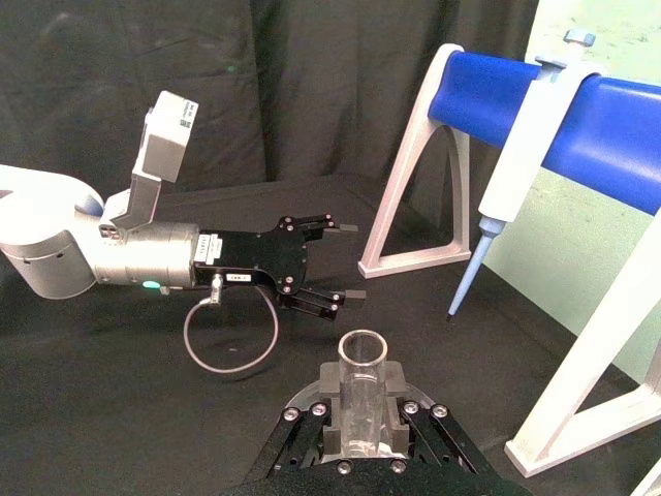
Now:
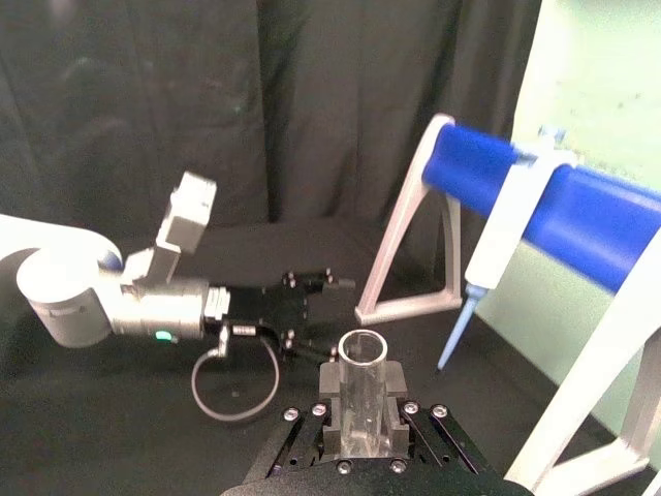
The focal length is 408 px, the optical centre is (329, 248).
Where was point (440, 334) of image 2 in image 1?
[449, 285]
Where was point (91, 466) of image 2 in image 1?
[80, 423]
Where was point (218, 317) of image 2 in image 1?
[209, 262]
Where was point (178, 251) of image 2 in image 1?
[158, 181]
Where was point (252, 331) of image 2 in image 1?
[247, 278]
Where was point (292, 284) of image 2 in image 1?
[290, 228]
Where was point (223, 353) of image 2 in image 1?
[216, 301]
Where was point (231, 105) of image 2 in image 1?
[221, 52]
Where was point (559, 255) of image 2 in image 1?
[586, 179]
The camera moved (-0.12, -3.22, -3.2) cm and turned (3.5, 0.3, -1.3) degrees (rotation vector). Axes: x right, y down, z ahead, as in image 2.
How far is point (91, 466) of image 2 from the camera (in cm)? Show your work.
Same point in image 1: (80, 423)
Lens distortion: small
Without the rotation = (80, 423) rotated by (-3.5, -0.3, 1.3) degrees = (66, 448)
Shift in x = 66 − 91 = -25 px
Pixels from centre = 66 − 329 = -263 px
Depth = (focal length × move right − pixels from centre × move ahead) / shift = (408 × (-0.12) − (-263) × (-3.2)) / (-25) = (-48.96 − 841.6) / (-25) = -890.56 / (-25) = 35.6 cm
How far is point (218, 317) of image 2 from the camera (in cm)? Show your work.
Same point in image 1: (209, 262)
Lens distortion: small
Without the rotation = (209, 262) rotated by (-3.5, -0.3, 1.3) degrees = (206, 284)
Shift in y = 284 − 317 = -33 px
Pixels from centre = 284 − 248 = 36 px
Depth = (focal length × move down − pixels from centre × move ahead) / shift = (408 × (-3.22) − 36 × (-3.2)) / (-33) = (-1313.76 − (-115.2)) / (-33) = -1198.56 / (-33) = 36.3 cm
